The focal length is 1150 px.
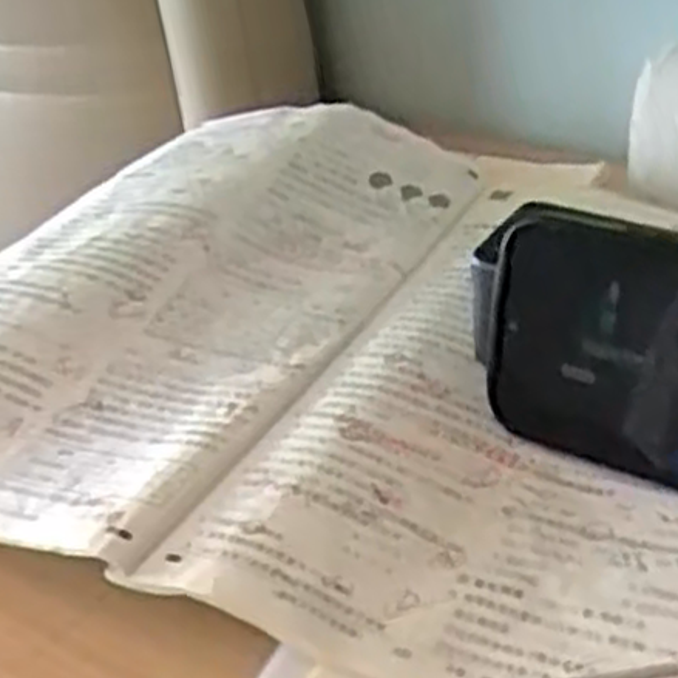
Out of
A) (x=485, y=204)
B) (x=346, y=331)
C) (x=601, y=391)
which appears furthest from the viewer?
(x=485, y=204)

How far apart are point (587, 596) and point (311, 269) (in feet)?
0.717

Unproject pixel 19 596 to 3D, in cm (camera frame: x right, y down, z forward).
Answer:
(-11.0, 8.9, 39.8)

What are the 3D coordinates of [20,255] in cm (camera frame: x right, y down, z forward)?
(-14.7, -3.8, 54.9)

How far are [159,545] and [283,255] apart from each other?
0.596 ft

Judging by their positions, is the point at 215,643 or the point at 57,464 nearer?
the point at 215,643

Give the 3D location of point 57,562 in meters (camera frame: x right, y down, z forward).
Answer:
(-0.095, 0.076, 0.391)

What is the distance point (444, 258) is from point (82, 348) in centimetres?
16.0

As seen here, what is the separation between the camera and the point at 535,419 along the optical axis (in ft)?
1.352

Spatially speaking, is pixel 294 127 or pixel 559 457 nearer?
pixel 559 457

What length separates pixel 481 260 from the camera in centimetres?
42.1

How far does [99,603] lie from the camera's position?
38.3 cm

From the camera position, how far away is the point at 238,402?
0.445 metres

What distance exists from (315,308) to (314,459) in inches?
3.77

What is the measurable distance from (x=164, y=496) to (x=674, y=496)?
17.6 centimetres

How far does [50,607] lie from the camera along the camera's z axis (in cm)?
39.1

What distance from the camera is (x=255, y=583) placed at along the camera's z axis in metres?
0.363

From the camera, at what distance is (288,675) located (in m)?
0.345

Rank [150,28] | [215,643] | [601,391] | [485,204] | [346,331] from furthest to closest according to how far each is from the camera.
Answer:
[150,28], [485,204], [346,331], [601,391], [215,643]

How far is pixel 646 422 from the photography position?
0.386m

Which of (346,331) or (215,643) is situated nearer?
(215,643)

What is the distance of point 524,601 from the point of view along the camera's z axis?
0.354m
